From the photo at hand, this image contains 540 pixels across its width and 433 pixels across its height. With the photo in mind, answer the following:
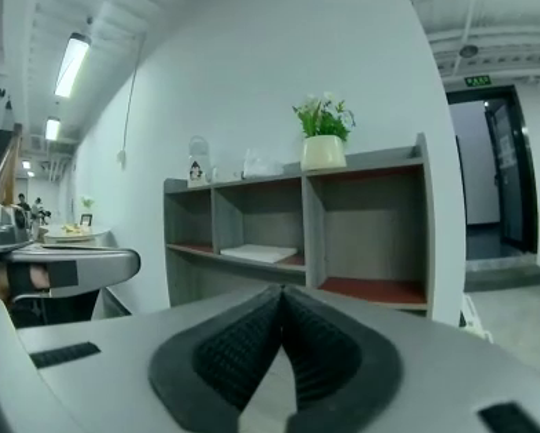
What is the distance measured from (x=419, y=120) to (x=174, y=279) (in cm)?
100.0

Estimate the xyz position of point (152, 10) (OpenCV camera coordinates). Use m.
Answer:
(-1.093, -1.772, 1.181)

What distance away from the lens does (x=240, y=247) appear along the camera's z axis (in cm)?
67.0

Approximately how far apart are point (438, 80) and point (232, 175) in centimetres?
65.4

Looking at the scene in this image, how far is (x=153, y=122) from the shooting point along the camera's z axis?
112.9 cm

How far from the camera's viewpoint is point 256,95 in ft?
2.192

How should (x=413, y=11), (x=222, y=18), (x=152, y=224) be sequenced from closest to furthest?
1. (x=413, y=11)
2. (x=222, y=18)
3. (x=152, y=224)

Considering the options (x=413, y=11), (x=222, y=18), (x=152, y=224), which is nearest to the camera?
(x=413, y=11)

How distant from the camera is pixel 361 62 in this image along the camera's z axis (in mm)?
461

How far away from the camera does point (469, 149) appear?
2322 mm

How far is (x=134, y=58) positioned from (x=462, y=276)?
2708mm

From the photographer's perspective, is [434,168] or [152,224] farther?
[152,224]

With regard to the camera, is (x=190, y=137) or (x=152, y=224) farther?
(x=152, y=224)

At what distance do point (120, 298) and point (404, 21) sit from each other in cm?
239.0

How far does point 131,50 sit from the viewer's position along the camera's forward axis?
1581mm

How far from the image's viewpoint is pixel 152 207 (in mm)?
1122

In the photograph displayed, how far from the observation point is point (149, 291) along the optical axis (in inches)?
47.12

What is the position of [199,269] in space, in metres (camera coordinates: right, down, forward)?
(-0.305, 0.232, 0.880)

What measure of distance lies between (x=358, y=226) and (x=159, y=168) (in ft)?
3.469

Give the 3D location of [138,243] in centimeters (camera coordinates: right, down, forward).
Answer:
(-85.4, 19.2, 125.2)

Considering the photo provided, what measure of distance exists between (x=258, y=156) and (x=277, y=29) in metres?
0.532

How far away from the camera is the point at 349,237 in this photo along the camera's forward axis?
525 mm

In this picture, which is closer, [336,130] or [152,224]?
[336,130]
